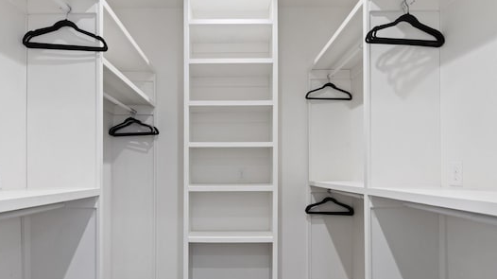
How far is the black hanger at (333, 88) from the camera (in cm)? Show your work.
Opposite edges: (305, 94), (352, 94)
Real size ≈ 38.2 cm
Size in the image = 352 - 305 = 47 px
Focal length ≈ 350 px
Distance from the camera = focal length × real size / size in the image = 350 × 38.2 / 47 = 284.5 cm
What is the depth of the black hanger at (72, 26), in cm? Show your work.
Opposite edges: (22, 39), (107, 44)
Real size ≈ 38.0 cm
Size in the image = √((107 - 22)² + (44 - 39)²) = 85 px
Distance from the camera = focal length × real size / size in the image = 350 × 38.0 / 85 = 156.5 cm
